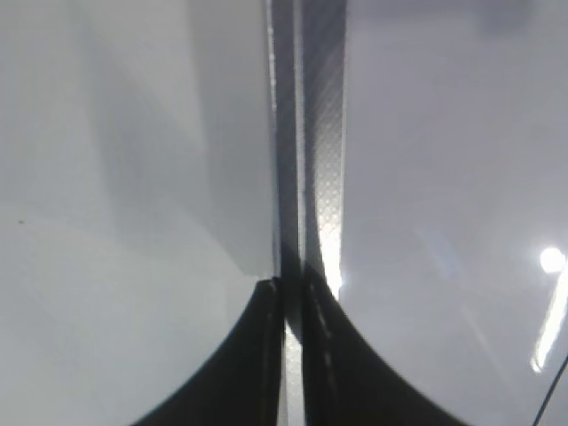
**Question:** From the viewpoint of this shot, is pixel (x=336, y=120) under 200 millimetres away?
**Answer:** Yes.

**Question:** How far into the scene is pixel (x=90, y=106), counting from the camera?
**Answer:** ~104 millimetres.

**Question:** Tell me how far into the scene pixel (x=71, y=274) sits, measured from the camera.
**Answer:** ~126 millimetres.

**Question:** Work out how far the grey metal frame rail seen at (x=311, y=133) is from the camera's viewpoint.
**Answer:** ~104 millimetres.

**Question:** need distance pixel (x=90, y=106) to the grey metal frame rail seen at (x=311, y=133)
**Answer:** ~53 millimetres.

